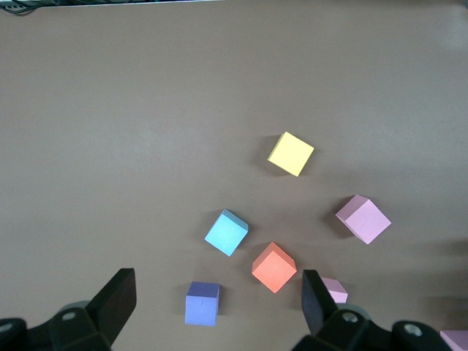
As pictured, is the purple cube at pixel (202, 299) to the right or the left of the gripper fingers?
left
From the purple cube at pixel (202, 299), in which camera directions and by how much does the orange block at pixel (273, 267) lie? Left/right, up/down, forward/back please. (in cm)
right 13.8, up 6.8, back 1.4
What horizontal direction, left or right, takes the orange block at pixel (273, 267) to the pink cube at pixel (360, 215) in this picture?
right
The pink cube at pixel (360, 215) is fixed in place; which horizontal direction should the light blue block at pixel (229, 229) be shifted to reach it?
right
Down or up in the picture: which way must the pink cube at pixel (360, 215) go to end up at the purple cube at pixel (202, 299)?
down
